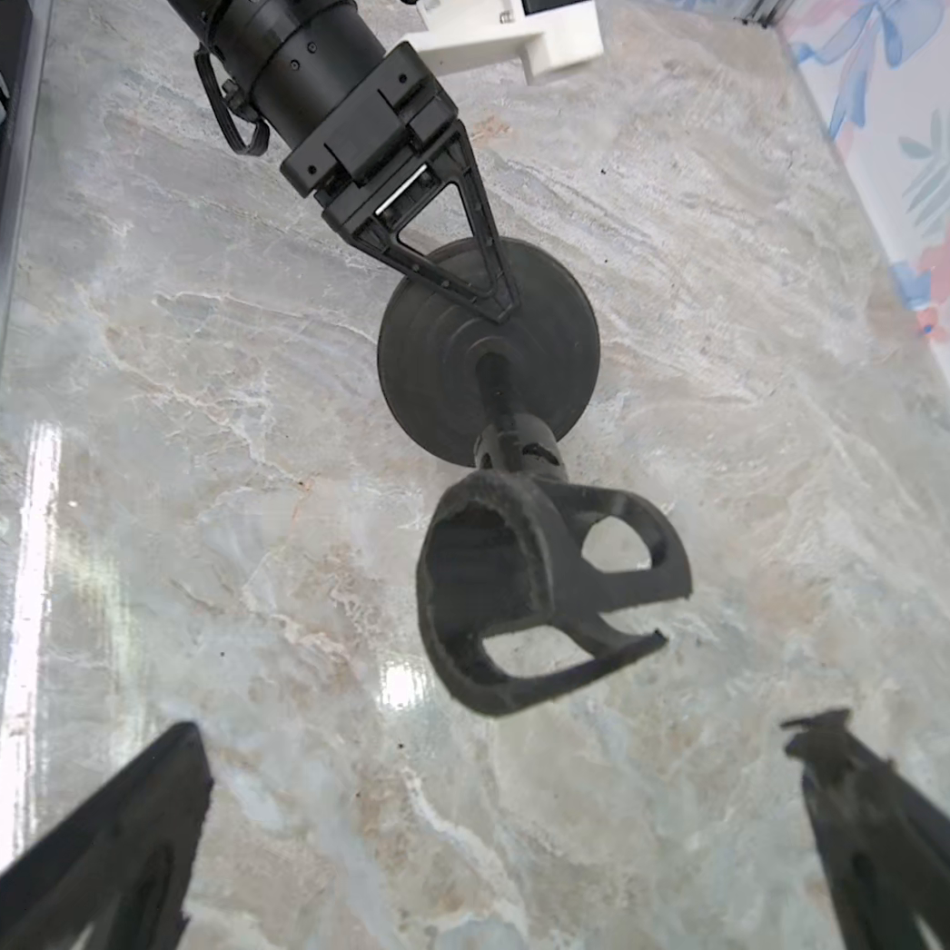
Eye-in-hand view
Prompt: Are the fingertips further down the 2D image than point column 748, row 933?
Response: No.

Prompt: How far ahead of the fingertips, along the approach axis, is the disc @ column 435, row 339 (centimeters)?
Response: 21.1cm.

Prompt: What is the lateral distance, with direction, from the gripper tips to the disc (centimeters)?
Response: Left: 4.1cm.

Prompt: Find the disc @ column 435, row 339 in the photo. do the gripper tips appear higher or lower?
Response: Lower.

